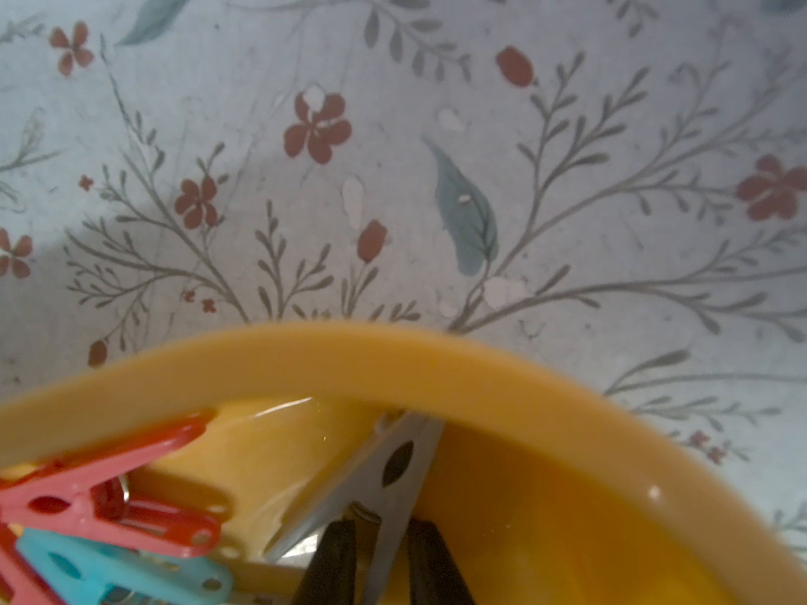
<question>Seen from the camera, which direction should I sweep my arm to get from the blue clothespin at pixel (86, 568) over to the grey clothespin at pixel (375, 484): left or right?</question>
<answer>right</answer>
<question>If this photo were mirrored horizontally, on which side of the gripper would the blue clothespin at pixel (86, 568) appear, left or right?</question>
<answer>right</answer>
